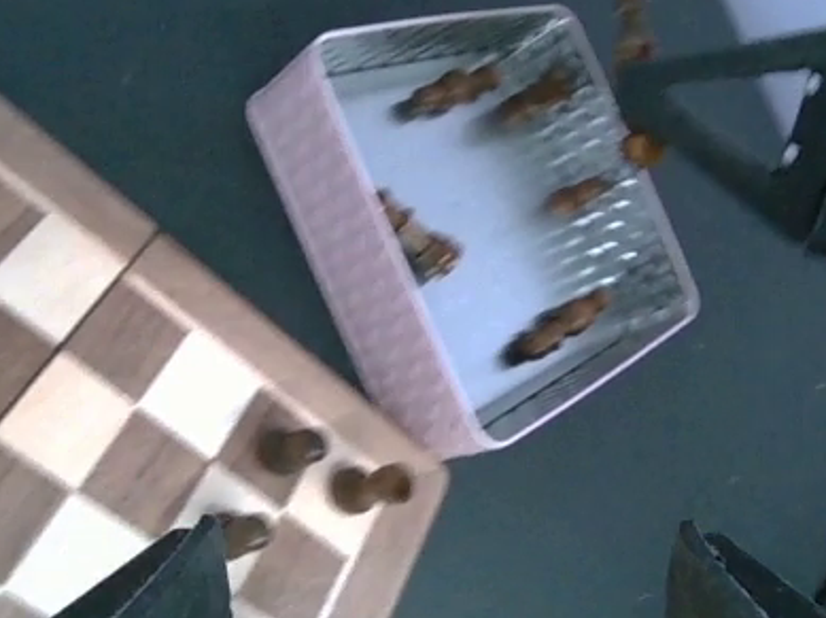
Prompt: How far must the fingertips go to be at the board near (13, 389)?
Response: It's 0.185 metres.

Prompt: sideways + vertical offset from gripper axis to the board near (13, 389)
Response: The alignment correction needed for the board near (13, 389) in the gripper's frame is 0.124 metres left and 0.056 metres down.

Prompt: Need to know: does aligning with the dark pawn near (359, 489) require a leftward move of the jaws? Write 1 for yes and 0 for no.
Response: 1

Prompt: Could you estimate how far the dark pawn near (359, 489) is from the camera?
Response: That's 0.281 metres.

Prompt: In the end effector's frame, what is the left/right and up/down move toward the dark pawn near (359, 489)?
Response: The gripper should go 0.031 metres left and 0.111 metres down.

